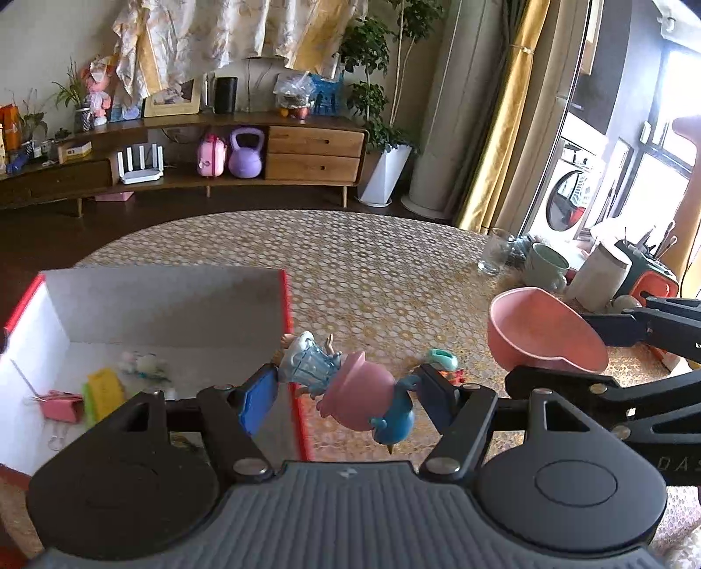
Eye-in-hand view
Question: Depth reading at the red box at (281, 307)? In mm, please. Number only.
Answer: 270

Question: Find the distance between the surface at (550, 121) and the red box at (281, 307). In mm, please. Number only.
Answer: 1846

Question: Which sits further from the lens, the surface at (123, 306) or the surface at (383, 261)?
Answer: surface at (383, 261)

